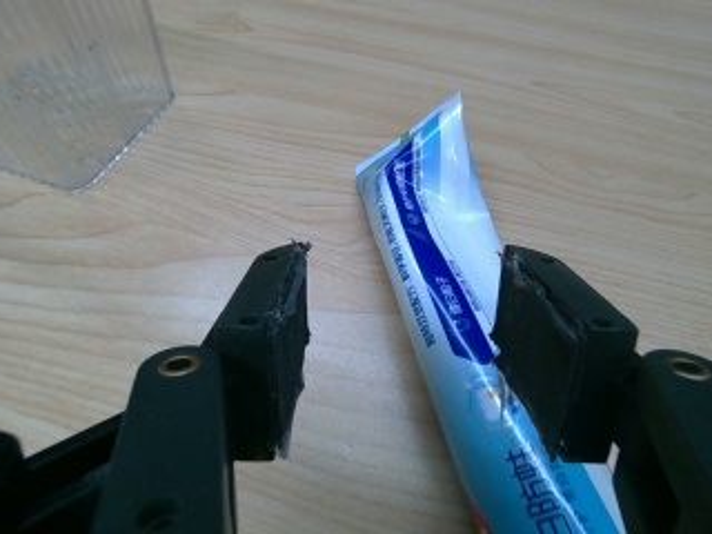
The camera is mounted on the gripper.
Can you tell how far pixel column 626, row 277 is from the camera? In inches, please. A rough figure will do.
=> Approximately 8 inches.
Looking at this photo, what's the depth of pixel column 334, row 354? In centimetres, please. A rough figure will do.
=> Approximately 17 centimetres.
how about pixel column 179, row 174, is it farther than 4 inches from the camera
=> Yes.
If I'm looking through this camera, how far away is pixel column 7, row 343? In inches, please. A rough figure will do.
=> Looks like 7 inches.
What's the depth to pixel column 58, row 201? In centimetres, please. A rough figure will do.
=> 22 centimetres, roughly.
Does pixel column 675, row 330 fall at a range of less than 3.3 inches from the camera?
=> No.
